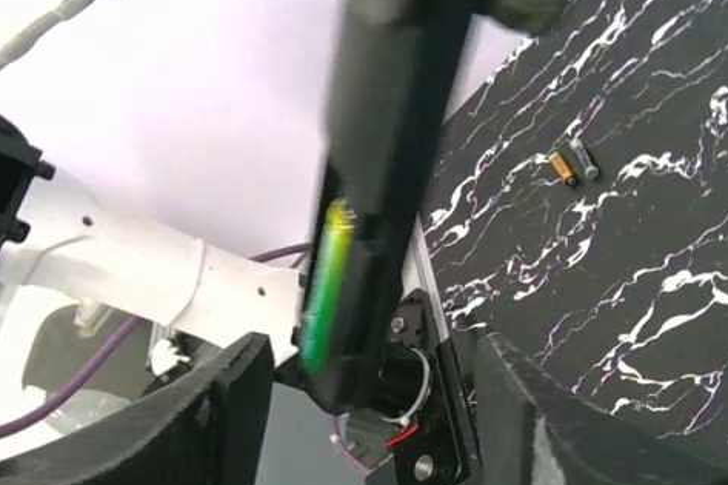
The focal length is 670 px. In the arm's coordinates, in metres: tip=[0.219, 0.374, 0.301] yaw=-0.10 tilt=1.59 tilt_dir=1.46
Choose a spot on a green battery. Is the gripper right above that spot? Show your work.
Green battery: at (327, 285)
Going straight down, the gripper lands at: (369, 346)
Offset right in the image ≈ 0.011 m, after correcting for the viewing angle (in raw pixels, the point is left of the landing spot)
Offset up in the image ≈ -0.001 m
Image right, in the arm's axes = (cos(yaw), sin(yaw)) = (cos(-0.10), sin(-0.10)) = (0.995, -0.100)
Image up, in the arm's axes = (-sin(yaw), cos(yaw)) = (0.100, 0.995)
Move = offset right × image right + offset up × image up = 0.011 × (0.995, -0.100) + (-0.001) × (0.100, 0.995) = (0.011, -0.002) m
Target = tip + move = (0.219, 0.374) + (0.011, -0.002) = (0.230, 0.372) m
Length of the move = √(0.011² + (-0.002)²) = 0.011 m
Lined up (within 0.02 m)? 0.011 < 0.02, so yes
